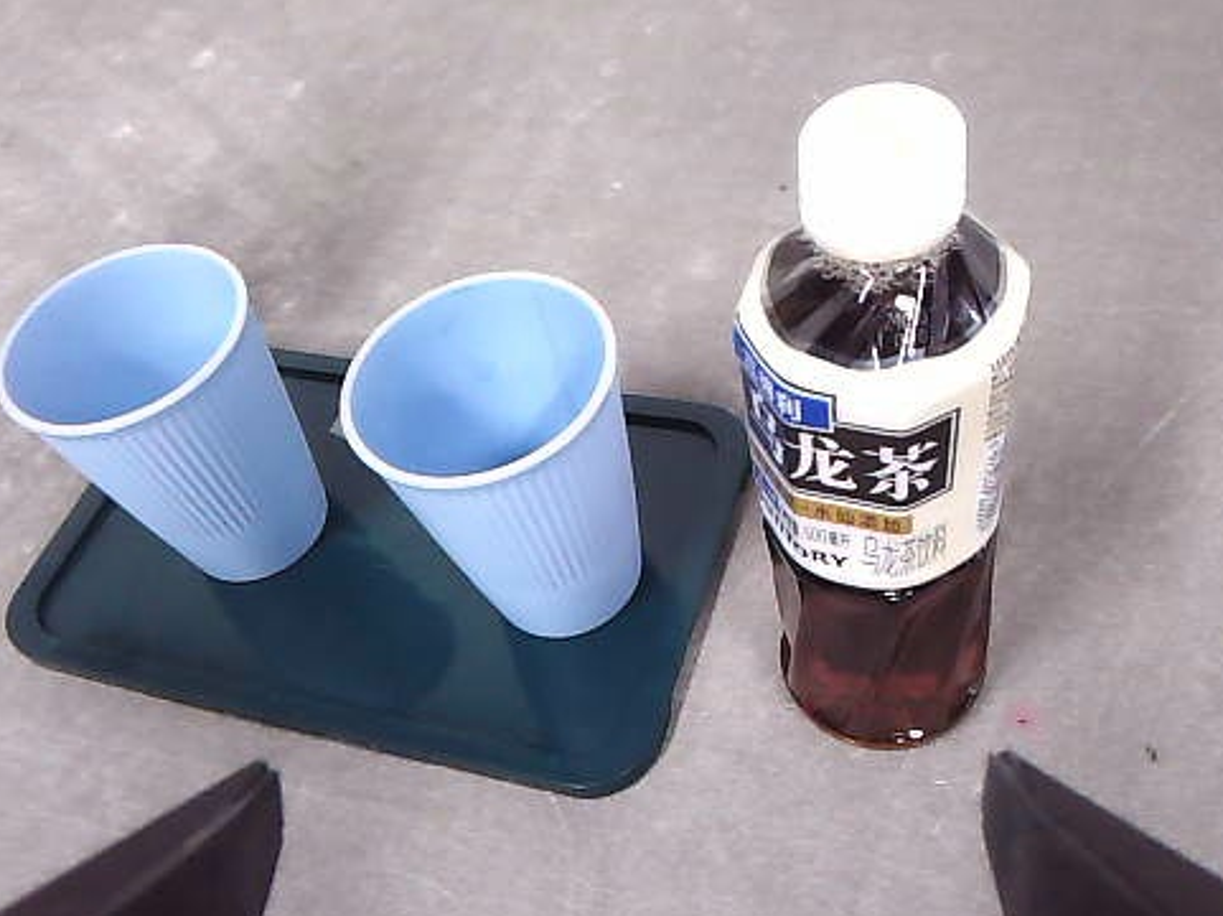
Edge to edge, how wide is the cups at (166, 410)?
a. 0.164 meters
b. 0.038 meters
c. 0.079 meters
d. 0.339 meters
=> c. 0.079 meters
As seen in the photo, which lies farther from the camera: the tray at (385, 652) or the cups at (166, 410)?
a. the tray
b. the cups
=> a. the tray
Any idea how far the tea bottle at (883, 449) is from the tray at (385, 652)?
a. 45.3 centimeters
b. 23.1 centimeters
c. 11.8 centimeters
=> b. 23.1 centimeters
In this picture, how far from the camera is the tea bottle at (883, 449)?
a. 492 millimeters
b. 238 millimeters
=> b. 238 millimeters
